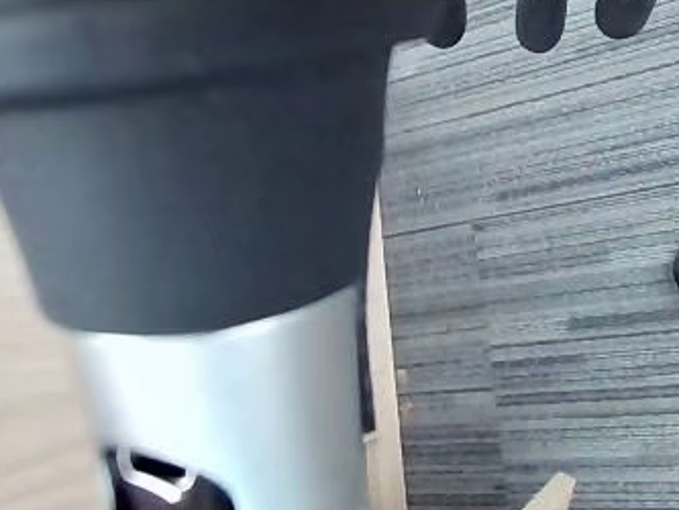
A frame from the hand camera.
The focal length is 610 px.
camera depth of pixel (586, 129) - 22.9 inches.
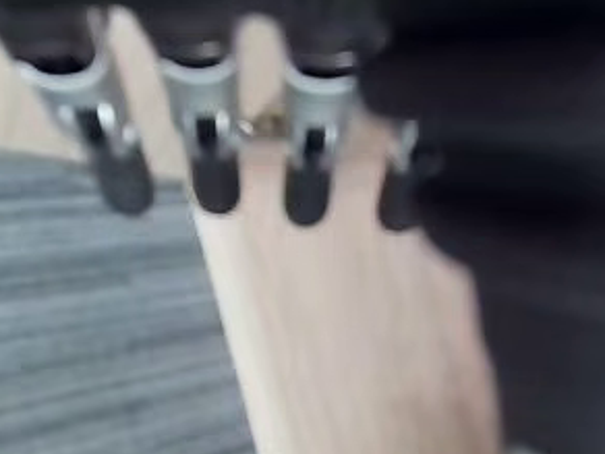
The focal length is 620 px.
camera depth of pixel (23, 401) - 20.8 inches.
